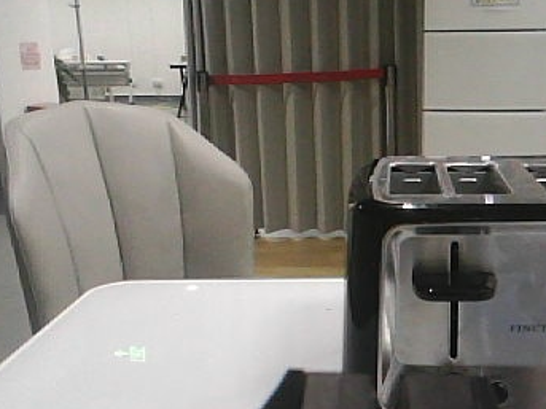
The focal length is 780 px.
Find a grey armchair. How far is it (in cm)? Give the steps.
Pixel: (120, 193)
Edges: (10, 226), (240, 169)
Size in the image = √((240 - 10)² + (226 - 169)²) = 237 px
Physical size ≈ 46.4 cm
Distance from the camera = focal length × physical size / size in the image = 780 × 46.4 / 237 = 152.7 cm
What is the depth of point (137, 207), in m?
1.567
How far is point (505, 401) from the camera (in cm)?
52.1
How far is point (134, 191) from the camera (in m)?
1.561
